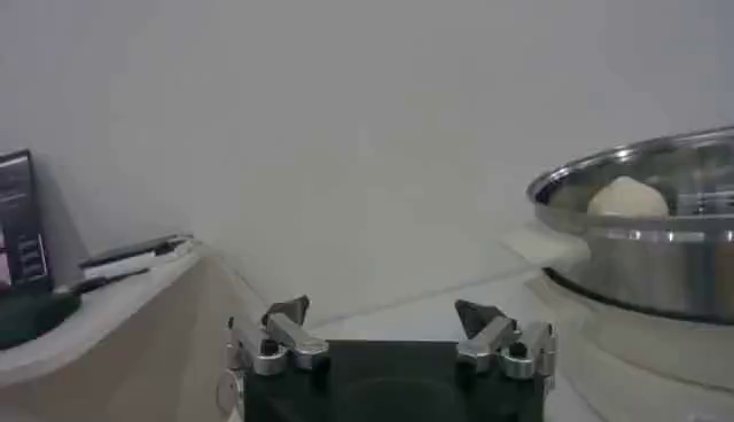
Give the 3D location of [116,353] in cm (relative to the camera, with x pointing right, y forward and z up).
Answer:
(-50.3, 76.1, -28.8)

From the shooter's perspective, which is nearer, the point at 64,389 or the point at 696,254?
the point at 696,254

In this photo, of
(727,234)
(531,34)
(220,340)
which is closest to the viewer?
(727,234)

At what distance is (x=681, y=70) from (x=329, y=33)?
0.570 metres

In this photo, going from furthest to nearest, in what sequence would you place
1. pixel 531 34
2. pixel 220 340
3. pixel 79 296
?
pixel 220 340
pixel 531 34
pixel 79 296

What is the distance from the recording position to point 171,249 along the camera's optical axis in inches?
25.33

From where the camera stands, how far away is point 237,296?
72.9 centimetres

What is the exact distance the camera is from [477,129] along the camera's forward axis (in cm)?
63.8

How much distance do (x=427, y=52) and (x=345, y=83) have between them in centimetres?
14.1

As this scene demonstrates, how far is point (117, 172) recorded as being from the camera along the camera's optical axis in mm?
682

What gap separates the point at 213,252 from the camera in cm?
70.4

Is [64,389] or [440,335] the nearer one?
[440,335]

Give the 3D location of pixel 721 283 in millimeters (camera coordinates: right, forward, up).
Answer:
(223, 235, -45)

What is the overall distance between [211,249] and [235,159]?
0.176 metres

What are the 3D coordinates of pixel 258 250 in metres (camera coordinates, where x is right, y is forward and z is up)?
(-0.198, 0.707, -0.073)

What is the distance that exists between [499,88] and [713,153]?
296mm

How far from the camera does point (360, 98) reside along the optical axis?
633 millimetres

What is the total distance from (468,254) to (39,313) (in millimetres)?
630

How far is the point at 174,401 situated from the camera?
78.8 centimetres

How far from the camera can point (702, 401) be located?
27.5cm

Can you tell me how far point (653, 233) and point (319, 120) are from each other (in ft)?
1.661

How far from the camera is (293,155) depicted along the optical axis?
66.1 centimetres

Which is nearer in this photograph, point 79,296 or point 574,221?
point 574,221
